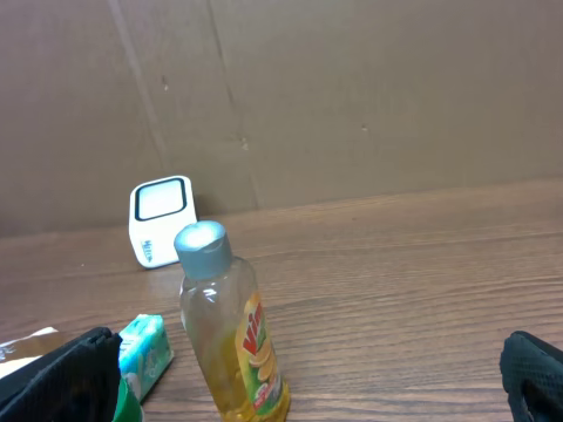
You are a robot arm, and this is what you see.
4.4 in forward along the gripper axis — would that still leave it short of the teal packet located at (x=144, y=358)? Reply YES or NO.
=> YES
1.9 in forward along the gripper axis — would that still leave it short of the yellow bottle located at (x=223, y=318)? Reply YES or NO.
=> YES
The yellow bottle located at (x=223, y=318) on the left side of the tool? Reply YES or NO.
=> YES
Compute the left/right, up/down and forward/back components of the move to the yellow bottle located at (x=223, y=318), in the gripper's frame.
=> 2.3 in left; 3.3 in down; 4.3 in forward
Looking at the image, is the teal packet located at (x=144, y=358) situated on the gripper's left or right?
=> left
